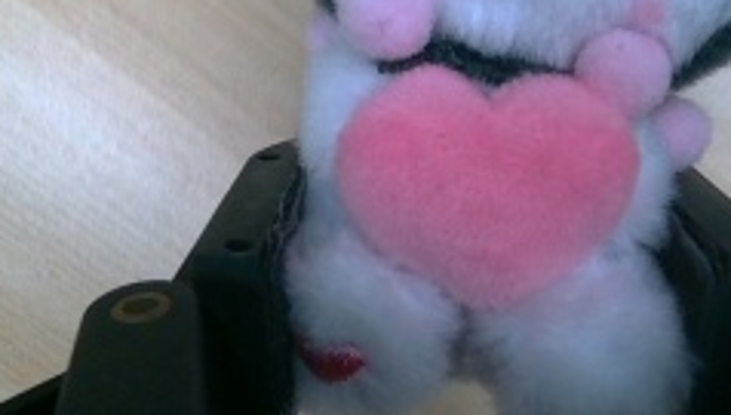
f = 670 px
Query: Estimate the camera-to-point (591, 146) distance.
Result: Around 2.3 in.
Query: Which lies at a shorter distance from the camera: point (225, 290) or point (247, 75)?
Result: Point (225, 290).
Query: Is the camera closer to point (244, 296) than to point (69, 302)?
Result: Yes.
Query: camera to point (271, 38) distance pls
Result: Around 6.3 in.
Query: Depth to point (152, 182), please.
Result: Around 6.5 in.
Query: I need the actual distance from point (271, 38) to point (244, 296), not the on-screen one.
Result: Around 4.0 in.
